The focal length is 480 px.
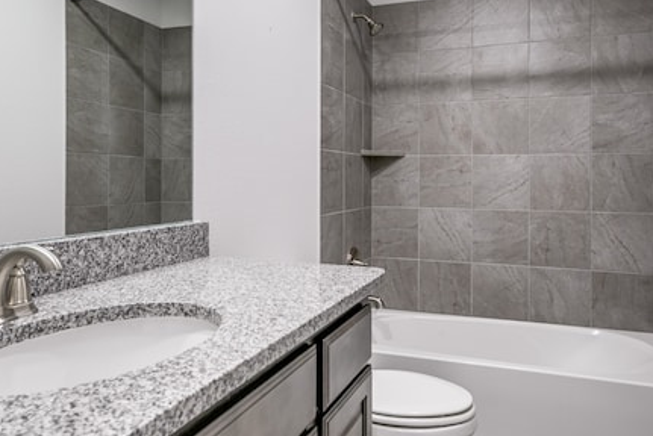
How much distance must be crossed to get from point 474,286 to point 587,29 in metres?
1.59

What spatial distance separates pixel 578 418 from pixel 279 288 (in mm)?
1603

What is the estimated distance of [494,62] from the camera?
2.70 metres

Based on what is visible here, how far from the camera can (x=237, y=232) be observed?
170 cm

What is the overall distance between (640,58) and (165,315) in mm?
2658

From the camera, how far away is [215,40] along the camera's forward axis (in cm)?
155

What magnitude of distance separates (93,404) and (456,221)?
8.39 feet

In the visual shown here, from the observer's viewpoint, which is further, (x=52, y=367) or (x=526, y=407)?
(x=526, y=407)

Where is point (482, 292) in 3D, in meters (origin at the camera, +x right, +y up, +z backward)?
(0.93, -0.44, -2.83)

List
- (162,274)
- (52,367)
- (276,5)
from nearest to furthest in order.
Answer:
1. (52,367)
2. (162,274)
3. (276,5)

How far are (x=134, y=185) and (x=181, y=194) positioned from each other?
161 millimetres

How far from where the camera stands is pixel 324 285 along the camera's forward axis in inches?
42.4

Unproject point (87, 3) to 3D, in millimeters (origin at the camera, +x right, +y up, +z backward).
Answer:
(-558, 503, -1115)

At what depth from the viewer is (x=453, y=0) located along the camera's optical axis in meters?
2.76

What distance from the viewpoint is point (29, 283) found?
95 cm

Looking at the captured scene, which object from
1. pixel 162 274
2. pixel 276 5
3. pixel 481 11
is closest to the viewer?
pixel 162 274

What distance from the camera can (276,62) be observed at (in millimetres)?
1949

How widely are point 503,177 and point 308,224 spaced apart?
1244 mm

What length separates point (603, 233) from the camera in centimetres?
256

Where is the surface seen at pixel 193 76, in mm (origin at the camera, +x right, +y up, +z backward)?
(-404, 434, -1454)

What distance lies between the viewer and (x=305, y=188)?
7.32 feet

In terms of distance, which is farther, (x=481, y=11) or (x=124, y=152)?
(x=481, y=11)

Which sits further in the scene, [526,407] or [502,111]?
[502,111]
